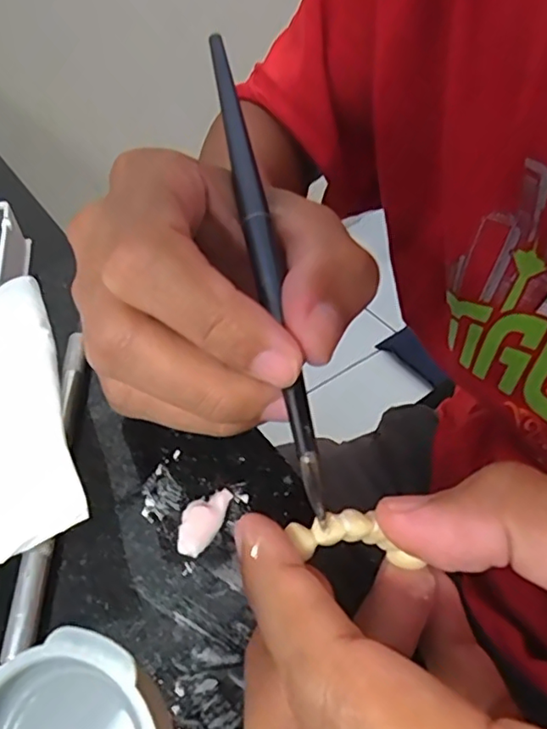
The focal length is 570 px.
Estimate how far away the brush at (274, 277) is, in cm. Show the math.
Edges: (208, 37), (324, 517)
Real span across the line of sight ≈ 13.7 cm
Span in the image = √((324 − 208)² + (517 − 37)²) = 494 px
Distance from the camera = focal length × real span / span in the image = 570 × 13.7 / 494 = 15.8 cm
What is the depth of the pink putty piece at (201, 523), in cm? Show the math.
Edges: (224, 488), (194, 558)
Real span across the line of sight ≈ 2.3 cm
Span in the image = √((224 − 194)² + (558 − 488)²) = 76 px
Distance from the camera = focal length × real span / span in the image = 570 × 2.3 / 76 = 17.2 cm
